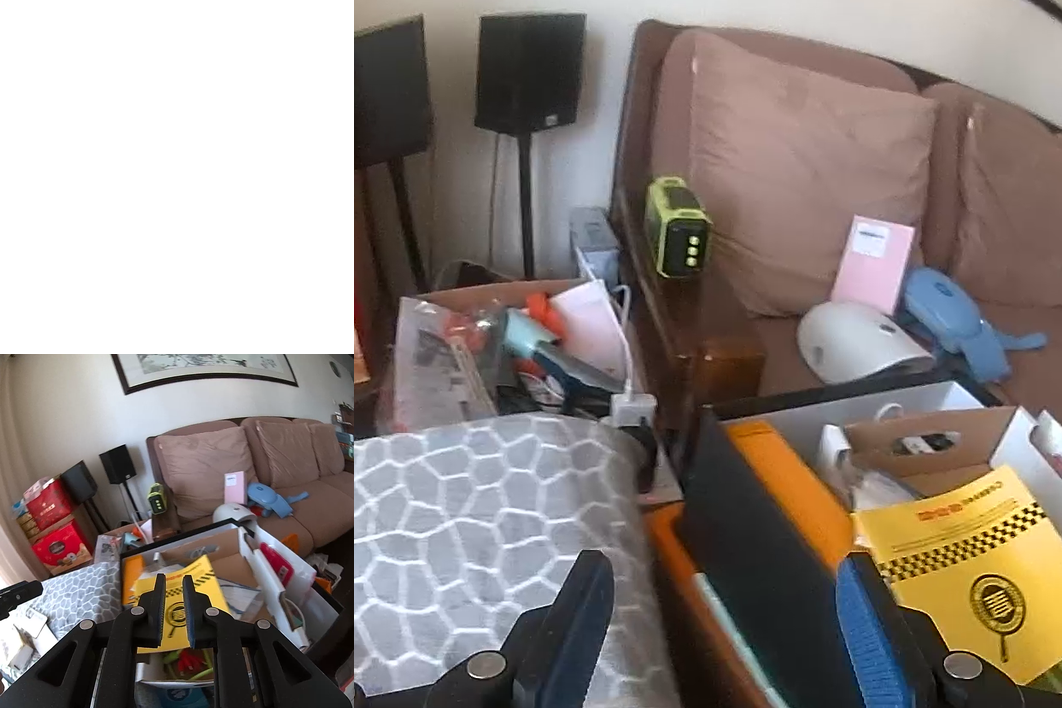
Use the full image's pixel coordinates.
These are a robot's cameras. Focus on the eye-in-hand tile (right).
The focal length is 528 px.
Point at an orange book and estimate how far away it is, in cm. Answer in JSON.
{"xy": [796, 478], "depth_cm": 30.7}
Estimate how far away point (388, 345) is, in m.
0.721
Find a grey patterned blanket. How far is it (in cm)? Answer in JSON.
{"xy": [386, 529], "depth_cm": 29.6}
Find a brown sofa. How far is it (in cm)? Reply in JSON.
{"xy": [1027, 239], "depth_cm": 114.4}
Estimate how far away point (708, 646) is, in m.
0.346
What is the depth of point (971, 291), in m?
1.154
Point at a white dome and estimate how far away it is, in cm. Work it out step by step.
Pixel: (856, 337)
Opposite edges: (797, 346), (911, 337)
Size in pixels = √((911 - 797)² + (346 - 337)²) = 114 px
True size ≈ 17.9 cm
Distance from the camera = focal length × true size / size in pixels = 528 × 17.9 / 114 = 82.9 cm
